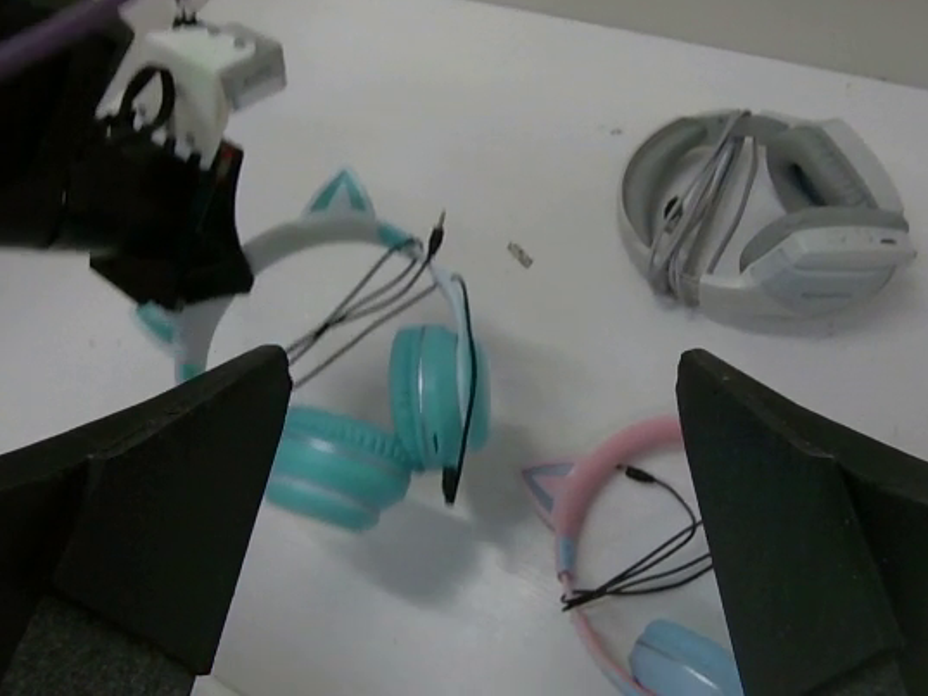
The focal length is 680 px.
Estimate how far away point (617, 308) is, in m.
0.559
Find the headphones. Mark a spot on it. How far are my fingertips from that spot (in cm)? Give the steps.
Where the fingertips would meet: at (479, 363), depth ≈ 14.9 cm
Headphones: at (839, 246), depth ≈ 46.3 cm
Forward = object depth - fingertip depth = 46.3 - 14.9 = 31.4 cm
Right of the fingertips ≈ 23.4 cm
Down from the fingertips ≈ -4.0 cm
Distance = √(forward² + right² + down²) = √(31.4² + 23.4² + (-4.0)²) = 39.4 cm
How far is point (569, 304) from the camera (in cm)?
56.7
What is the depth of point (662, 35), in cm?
72.0
